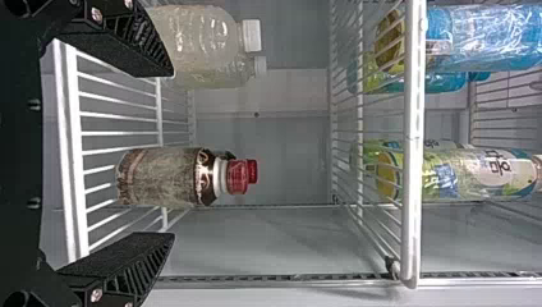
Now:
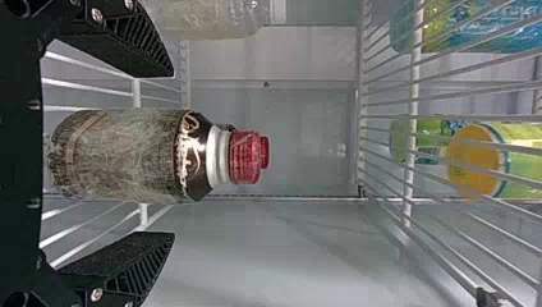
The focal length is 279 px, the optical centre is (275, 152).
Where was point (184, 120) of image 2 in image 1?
[199, 155]
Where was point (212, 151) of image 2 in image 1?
[216, 174]
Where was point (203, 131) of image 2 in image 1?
[211, 161]
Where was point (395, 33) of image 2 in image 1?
[350, 80]
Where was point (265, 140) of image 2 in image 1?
[254, 162]
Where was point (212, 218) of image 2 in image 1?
[216, 222]
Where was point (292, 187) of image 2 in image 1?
[280, 197]
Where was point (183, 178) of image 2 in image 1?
[199, 191]
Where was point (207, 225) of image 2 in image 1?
[212, 227]
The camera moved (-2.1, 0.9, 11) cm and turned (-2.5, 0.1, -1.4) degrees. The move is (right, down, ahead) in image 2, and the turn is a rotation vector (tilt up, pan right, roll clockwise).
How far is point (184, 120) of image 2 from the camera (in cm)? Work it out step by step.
Same point in image 1: (199, 155)
Lens distortion: small
Without the rotation = (199, 155) rotated by (2.5, -0.1, 1.4) degrees = (199, 141)
Disparity in y = 141 - 120 = 21 px
Pixels from centre = 141 - 152 = -11 px
Depth = (focal length * move down - pixels from centre * move ahead) / disparity = (279 * 0.9 - (-11) * 11) / 21 = (251.1 - (-121)) / 21 = 372.1 / 21 = 17.7 cm
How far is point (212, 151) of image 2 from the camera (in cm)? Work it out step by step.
Same point in image 1: (216, 174)
Lens distortion: small
Without the rotation = (216, 174) rotated by (2.5, -0.1, 1.4) degrees = (215, 160)
Disparity in y = 160 - 151 = 9 px, too small to triangulate
Depth ~ 17.7 cm
